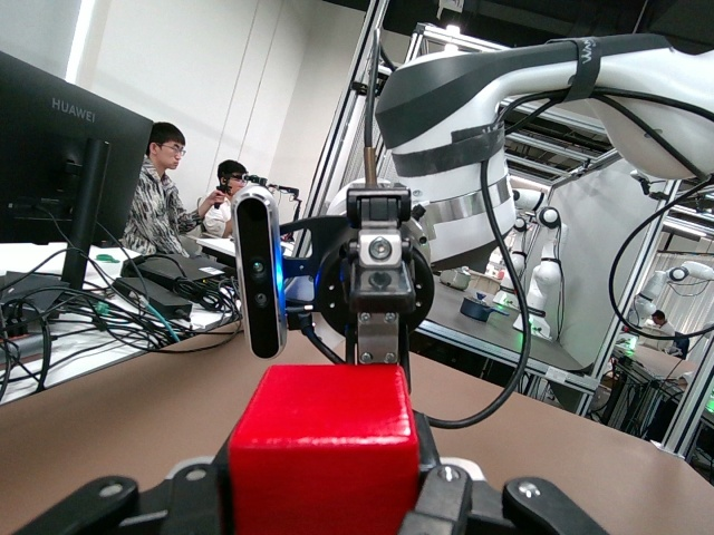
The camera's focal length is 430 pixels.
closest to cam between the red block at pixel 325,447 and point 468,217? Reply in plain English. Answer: Comparing the red block at pixel 325,447 and point 468,217, the smaller distance from the camera belongs to the red block at pixel 325,447.
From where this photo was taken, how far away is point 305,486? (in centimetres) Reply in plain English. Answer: From where the picture was taken, point 305,486 is about 10.7 cm away.
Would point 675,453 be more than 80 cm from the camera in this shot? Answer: yes
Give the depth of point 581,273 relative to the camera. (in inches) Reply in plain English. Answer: Looking through the camera, point 581,273 is about 88.9 in away.
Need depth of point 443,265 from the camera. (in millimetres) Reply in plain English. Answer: The range from the camera to point 443,265 is 395 mm.
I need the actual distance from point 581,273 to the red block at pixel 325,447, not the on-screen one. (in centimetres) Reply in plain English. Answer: The vector from point 581,273 to the red block at pixel 325,447 has a length of 245.0 cm.
